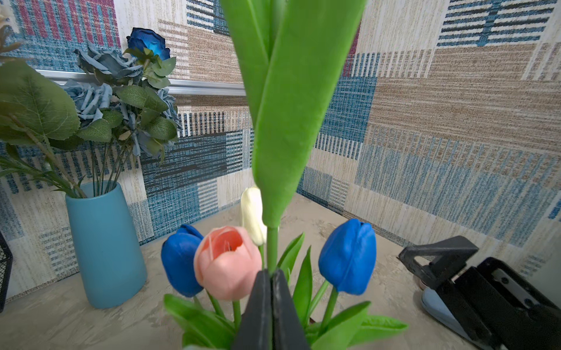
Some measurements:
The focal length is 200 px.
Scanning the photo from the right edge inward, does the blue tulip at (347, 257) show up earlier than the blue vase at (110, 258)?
Yes.
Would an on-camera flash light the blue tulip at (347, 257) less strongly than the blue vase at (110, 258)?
No.
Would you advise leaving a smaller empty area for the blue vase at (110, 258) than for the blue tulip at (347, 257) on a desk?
No.
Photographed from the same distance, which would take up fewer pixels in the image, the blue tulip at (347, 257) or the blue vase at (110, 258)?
The blue tulip.
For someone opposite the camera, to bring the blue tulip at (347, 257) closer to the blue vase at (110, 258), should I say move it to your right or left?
Right.
